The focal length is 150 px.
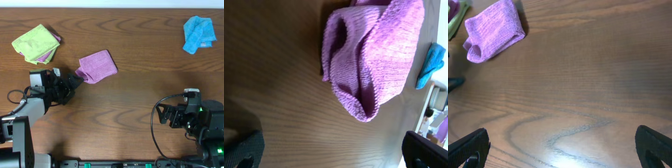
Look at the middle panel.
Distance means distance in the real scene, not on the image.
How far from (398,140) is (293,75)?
2.026ft

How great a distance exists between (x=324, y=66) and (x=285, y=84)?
0.04 meters

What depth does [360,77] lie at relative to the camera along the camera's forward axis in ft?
0.43

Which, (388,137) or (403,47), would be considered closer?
(403,47)

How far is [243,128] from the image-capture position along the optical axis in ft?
0.30

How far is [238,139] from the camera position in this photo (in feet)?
0.29

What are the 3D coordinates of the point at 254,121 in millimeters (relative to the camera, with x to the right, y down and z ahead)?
(-52, 24, 95)

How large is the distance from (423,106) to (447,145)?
203.9 centimetres

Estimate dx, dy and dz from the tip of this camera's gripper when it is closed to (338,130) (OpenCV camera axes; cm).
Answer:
(0.6, 2.4, 9.2)

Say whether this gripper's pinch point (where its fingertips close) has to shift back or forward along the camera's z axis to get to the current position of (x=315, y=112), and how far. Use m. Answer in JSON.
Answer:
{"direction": "forward", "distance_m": 0.047}

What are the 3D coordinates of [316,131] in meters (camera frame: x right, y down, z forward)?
(-0.020, 0.047, 0.151)

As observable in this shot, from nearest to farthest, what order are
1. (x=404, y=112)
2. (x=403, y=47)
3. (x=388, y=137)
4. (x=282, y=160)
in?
(x=282, y=160) → (x=403, y=47) → (x=388, y=137) → (x=404, y=112)

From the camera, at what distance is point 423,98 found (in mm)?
945

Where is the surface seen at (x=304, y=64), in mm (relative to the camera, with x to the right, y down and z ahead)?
(-24, -15, 115)

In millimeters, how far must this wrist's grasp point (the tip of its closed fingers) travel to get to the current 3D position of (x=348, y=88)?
50

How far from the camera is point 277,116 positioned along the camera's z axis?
0.11m

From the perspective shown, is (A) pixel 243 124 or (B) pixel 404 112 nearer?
(A) pixel 243 124

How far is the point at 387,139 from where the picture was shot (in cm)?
43.2

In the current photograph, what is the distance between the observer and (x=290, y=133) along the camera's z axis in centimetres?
12.4

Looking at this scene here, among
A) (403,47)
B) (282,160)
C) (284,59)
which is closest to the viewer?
(284,59)

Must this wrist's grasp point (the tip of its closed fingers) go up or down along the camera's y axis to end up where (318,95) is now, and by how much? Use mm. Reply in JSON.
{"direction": "up", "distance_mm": 24}

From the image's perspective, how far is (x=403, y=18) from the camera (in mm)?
142

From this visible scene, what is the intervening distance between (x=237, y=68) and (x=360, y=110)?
0.321ft

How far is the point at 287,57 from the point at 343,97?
0.06m

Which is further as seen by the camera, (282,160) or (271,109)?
(282,160)

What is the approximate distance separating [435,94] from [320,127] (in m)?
1.39

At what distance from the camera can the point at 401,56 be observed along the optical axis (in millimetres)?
180
